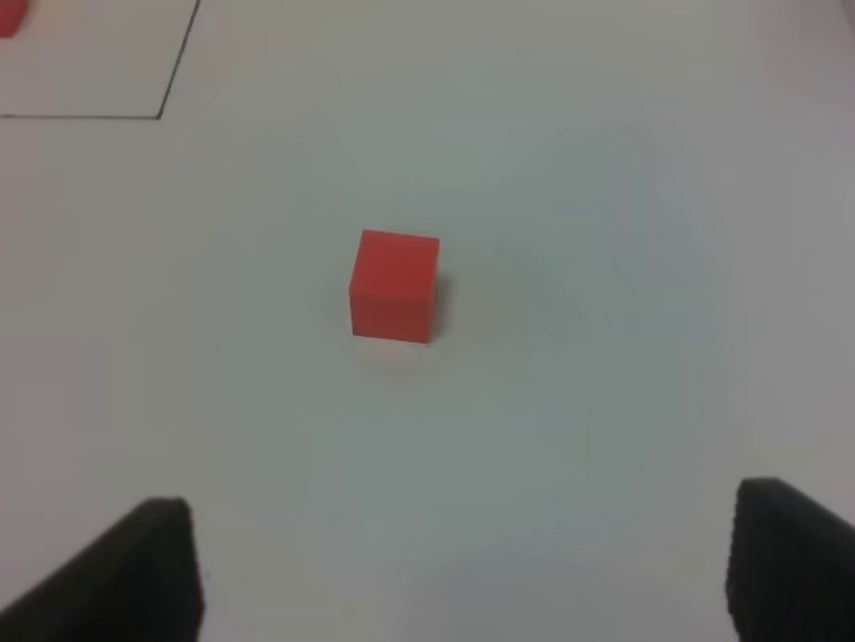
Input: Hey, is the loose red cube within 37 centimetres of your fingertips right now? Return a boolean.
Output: True
